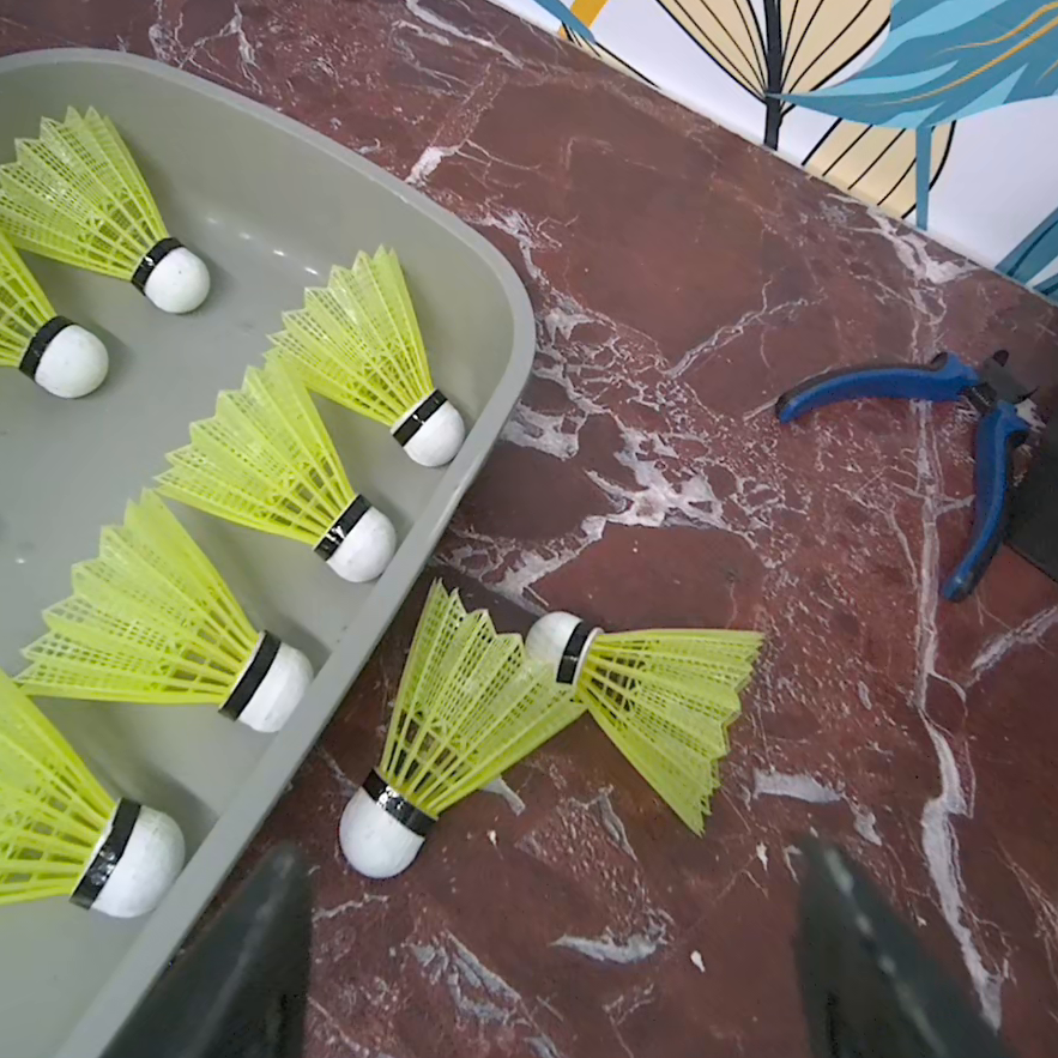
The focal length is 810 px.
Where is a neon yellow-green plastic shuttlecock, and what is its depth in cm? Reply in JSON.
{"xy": [71, 197], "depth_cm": 32.2}
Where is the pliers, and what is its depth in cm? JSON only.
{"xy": [942, 381], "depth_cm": 40.6}
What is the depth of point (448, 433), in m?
0.322
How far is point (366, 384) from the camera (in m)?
0.315
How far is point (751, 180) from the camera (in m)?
0.497
